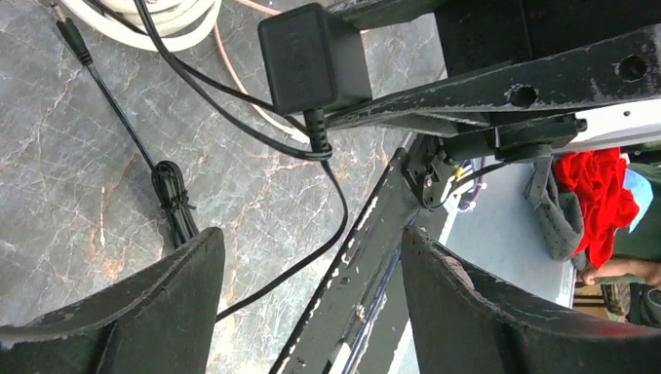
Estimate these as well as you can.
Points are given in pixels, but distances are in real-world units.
### how far apart the spot at pixel <157, 42> and the spot at pixel <396, 362>
342 mm

### How far off is the spot at pixel <157, 42> from whoever took this picture?
233 mm

### depth check: the spot at pixel <288, 56> beyond the spot at pixel <146, 180>? (yes/no)
no

### Checking: how far is the spot at pixel <100, 173> from my camera right now?
230 mm

### How far are the spot at pixel <13, 58> and the spot at pixel <516, 280> from each other?
662 mm

### What's the range from the camera to the spot at pixel <516, 280>?
651 mm

